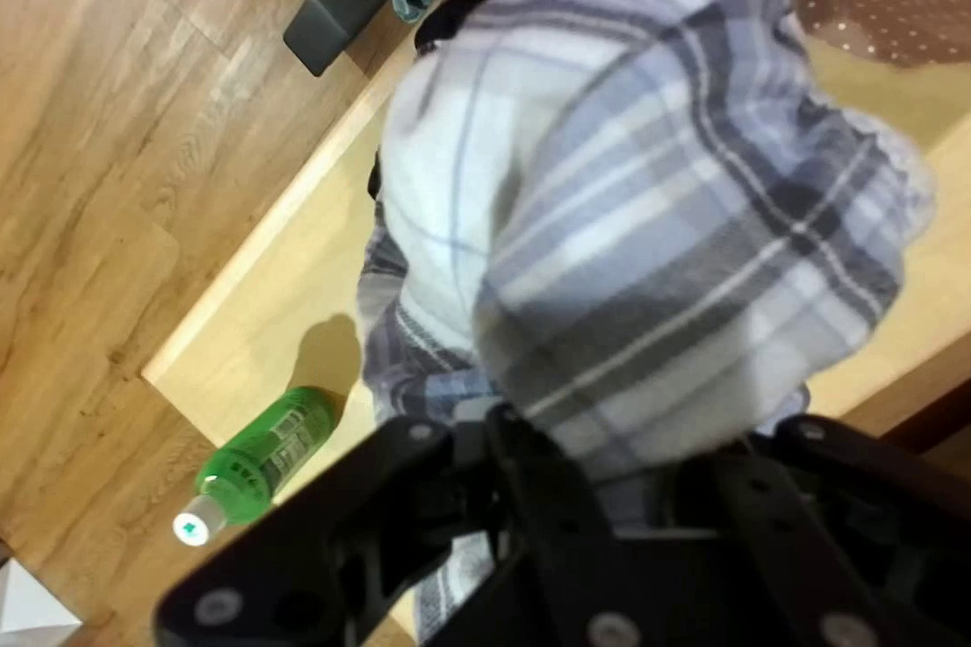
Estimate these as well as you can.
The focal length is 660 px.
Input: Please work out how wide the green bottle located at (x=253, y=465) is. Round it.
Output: About 6 centimeters
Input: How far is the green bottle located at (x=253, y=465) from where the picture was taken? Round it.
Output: About 56 centimeters
